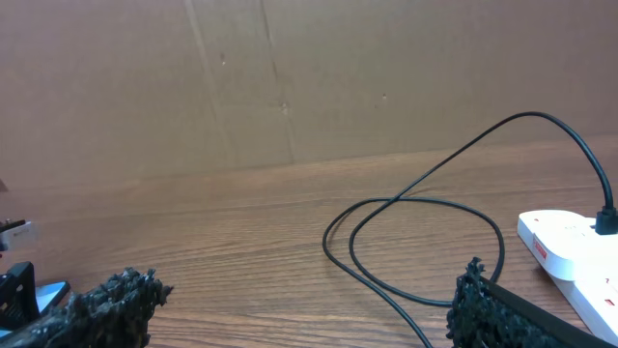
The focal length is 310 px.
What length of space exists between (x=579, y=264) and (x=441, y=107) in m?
0.369

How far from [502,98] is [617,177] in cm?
19.8

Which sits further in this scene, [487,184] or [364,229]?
[487,184]

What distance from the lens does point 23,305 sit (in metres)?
0.331

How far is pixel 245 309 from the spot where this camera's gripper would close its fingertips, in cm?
26.8

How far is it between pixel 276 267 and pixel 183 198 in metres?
0.307

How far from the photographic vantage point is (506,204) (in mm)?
407

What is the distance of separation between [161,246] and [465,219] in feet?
1.403

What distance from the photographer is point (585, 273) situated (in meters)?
0.252

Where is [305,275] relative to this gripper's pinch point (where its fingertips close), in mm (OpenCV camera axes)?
(-1, 83, 265)

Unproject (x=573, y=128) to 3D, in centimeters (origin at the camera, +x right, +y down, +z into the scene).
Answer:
(46.1, -7.7, 53.7)

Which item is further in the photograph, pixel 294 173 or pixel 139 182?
pixel 139 182

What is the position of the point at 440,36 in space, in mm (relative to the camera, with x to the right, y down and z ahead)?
(223, -226, 516)

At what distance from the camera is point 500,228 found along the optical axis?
1.208ft

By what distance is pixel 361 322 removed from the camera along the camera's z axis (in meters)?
0.291

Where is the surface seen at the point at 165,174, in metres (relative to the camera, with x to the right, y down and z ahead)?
(-0.330, 0.004, 0.734)

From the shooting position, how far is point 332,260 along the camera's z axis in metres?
0.355

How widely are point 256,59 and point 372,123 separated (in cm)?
24.9

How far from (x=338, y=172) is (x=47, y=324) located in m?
0.538

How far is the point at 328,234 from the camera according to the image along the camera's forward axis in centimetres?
42.2

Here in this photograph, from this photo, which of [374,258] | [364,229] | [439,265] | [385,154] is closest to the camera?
[439,265]

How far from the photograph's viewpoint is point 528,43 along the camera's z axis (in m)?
0.497

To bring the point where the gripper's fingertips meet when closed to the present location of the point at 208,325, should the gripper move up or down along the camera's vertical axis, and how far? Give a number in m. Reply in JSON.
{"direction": "down", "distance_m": 0.122}

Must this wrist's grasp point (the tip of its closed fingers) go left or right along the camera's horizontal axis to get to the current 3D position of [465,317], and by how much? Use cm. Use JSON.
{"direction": "right", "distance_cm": 4.6}

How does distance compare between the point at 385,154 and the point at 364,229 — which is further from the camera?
the point at 385,154

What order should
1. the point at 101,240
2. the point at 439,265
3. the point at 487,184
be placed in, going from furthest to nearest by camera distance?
the point at 101,240, the point at 487,184, the point at 439,265

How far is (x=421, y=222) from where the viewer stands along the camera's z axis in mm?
407
